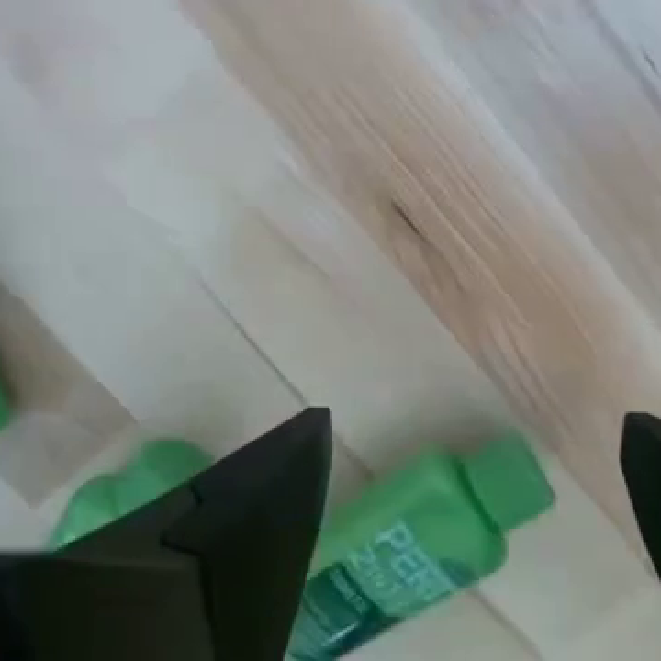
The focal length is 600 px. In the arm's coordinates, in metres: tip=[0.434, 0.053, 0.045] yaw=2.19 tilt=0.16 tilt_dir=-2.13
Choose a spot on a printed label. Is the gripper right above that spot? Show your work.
Printed label: pixel (404, 533)
Spot straight below the gripper: (473, 358)
Offset right in the image ≈ -0.016 m
Offset up in the image ≈ -0.039 m
Image right, in the arm's axes = (cos(yaw), sin(yaw)) = (cos(2.19), sin(2.19)) = (-0.580, 0.814)
Image up, in the arm's axes = (-sin(yaw), cos(yaw)) = (-0.814, -0.580)
Move = offset right * image right + offset up * image up = -0.016 * (-0.580, 0.814) + (-0.039) * (-0.814, -0.580) = (0.041, 0.010) m
Goal = tip + move = (0.434, 0.053) + (0.041, 0.010) = (0.475, 0.063) m
Length of the move = sqrt(0.041^2 + 0.010^2) = 0.042 m
Lined up (within 0.02 m)? 0.042 >= 0.02, so no
